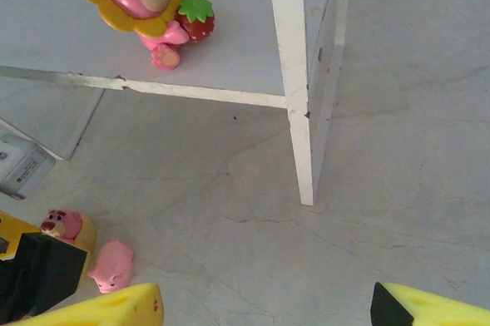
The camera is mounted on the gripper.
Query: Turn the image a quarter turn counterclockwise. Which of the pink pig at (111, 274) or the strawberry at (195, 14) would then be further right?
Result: The pink pig
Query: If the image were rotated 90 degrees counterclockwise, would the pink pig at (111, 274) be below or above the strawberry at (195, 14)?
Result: Below
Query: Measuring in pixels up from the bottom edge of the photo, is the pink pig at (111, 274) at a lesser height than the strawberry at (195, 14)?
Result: Yes
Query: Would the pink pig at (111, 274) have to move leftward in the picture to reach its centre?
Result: No
